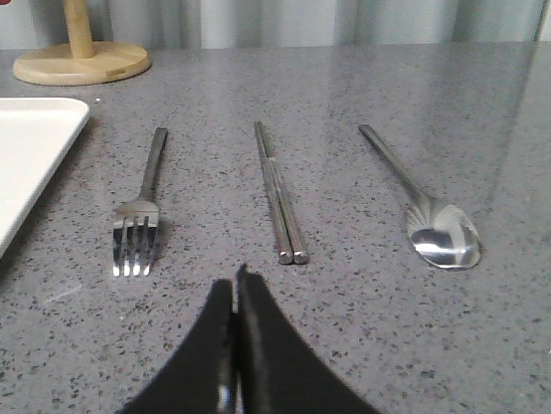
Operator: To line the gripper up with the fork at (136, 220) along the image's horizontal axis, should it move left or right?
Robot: left
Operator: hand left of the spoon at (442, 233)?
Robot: yes
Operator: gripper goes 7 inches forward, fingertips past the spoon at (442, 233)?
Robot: yes
